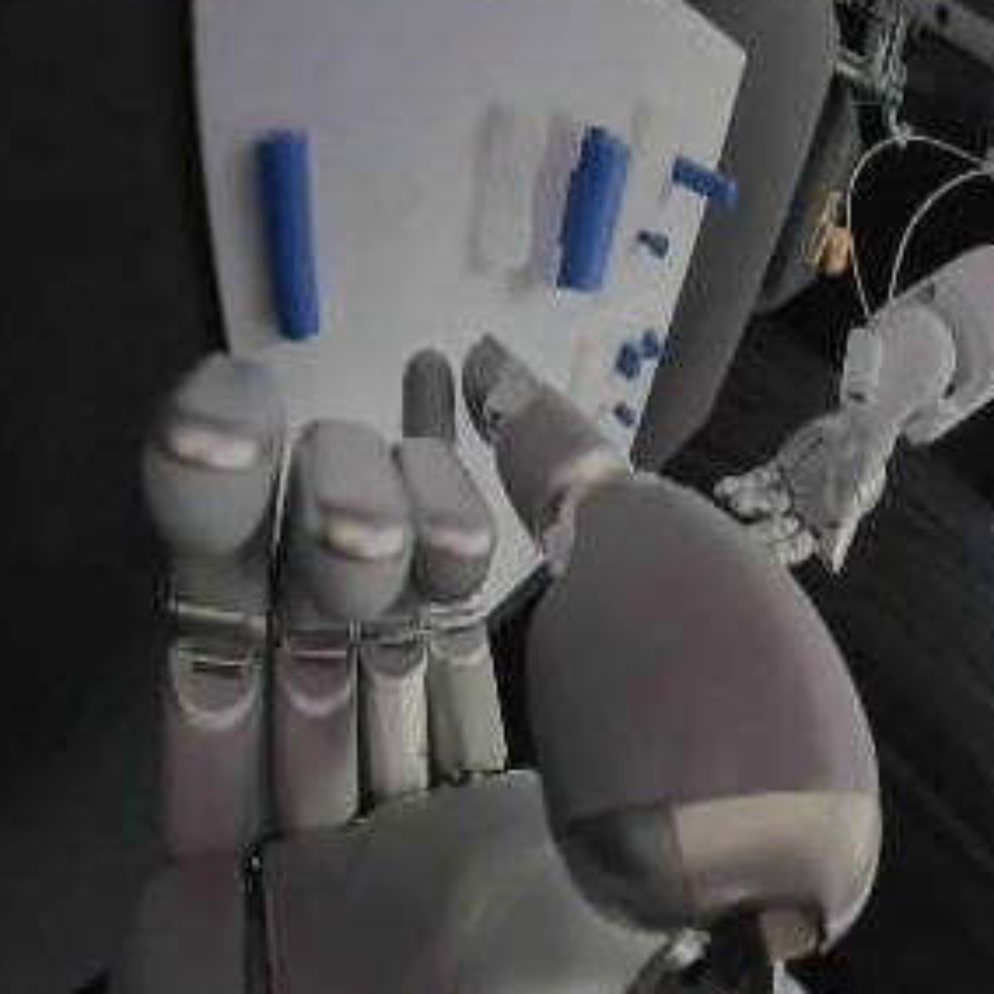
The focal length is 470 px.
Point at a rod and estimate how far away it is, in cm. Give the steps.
Position in the image: (288, 232)
Opposite edges: (279, 130), (295, 340)
Span in the image = sqrt((295 - 279)^2 + (340 - 130)^2) = 211 px
Physical span ≈ 4.9 cm
Depth = focal length * physical span / span in the image = 470 * 4.9 / 211 = 10.9 cm
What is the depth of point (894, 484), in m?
1.71
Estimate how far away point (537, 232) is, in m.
0.21
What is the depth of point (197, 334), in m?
0.12
